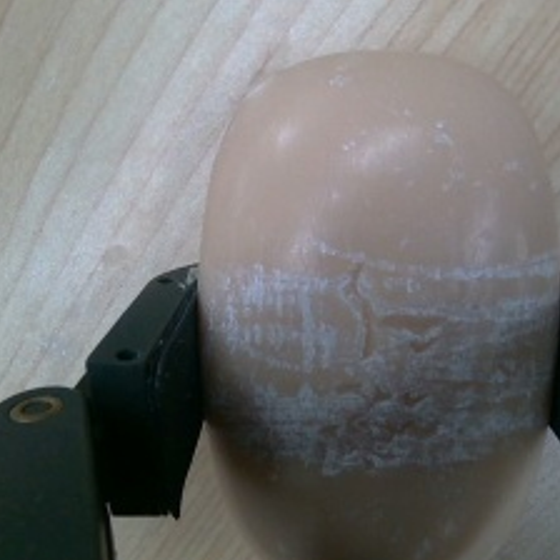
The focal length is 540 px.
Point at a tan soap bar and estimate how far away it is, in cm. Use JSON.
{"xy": [378, 241], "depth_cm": 6.6}
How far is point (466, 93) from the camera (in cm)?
7.1
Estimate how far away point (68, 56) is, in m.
0.10
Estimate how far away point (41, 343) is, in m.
0.11
